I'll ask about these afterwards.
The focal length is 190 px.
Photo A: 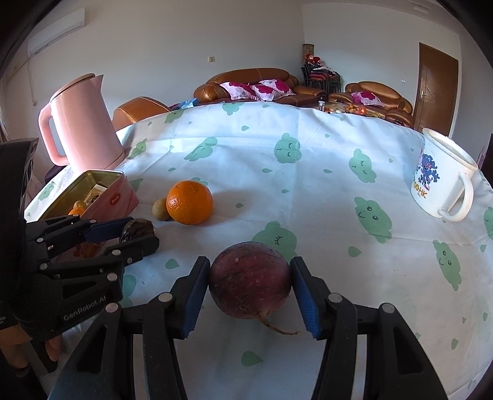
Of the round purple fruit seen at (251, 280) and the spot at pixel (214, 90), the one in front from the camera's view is the round purple fruit seen at (251, 280).
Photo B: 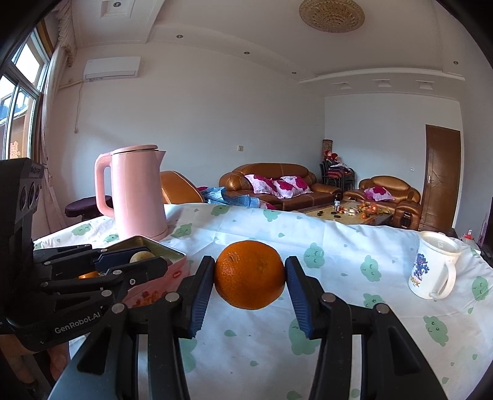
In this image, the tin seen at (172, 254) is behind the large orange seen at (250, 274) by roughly 18.8 centimeters.
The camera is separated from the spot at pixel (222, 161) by 283.6 centimeters.
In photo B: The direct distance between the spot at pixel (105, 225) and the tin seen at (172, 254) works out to 33.3 centimeters.
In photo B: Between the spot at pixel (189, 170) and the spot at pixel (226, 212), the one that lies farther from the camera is the spot at pixel (189, 170).
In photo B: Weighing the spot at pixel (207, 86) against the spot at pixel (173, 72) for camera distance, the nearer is the spot at pixel (173, 72).
